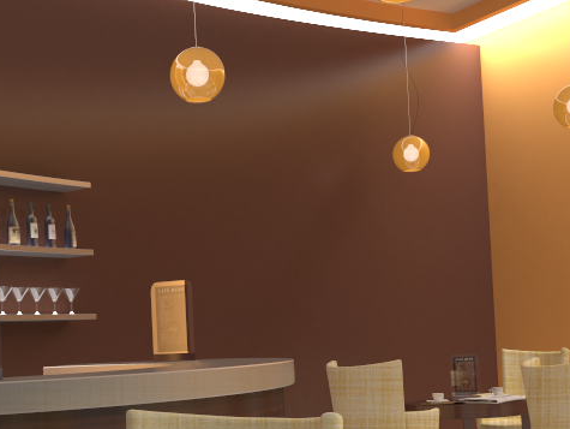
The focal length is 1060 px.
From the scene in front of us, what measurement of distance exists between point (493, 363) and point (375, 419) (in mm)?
3182

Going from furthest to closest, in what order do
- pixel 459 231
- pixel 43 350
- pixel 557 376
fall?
pixel 459 231
pixel 43 350
pixel 557 376

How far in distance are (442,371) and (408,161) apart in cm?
200

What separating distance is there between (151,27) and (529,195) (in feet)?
12.0

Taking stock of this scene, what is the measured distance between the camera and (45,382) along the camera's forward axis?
3246mm

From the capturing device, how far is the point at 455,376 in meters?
7.68

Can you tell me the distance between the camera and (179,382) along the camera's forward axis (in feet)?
11.6

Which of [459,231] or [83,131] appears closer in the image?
[83,131]

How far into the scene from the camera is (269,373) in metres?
4.01

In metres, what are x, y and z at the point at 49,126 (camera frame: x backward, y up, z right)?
(-7.13, 0.58, -1.57)

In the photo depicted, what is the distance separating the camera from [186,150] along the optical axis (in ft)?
26.6

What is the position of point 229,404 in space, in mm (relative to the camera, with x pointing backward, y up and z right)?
(-3812, -687, -200)

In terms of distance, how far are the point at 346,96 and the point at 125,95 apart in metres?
2.24

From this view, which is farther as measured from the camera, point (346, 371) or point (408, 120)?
point (408, 120)

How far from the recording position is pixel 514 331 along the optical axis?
31.4 feet

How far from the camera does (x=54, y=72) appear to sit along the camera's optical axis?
7222 mm

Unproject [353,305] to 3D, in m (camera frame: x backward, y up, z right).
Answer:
(-8.98, -0.77, 0.58)

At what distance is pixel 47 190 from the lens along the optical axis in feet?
23.1

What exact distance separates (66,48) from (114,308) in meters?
1.81

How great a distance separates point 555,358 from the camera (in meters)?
8.34

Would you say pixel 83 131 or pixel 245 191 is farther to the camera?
pixel 245 191

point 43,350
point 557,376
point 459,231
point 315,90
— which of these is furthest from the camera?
point 459,231

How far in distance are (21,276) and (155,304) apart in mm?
1589
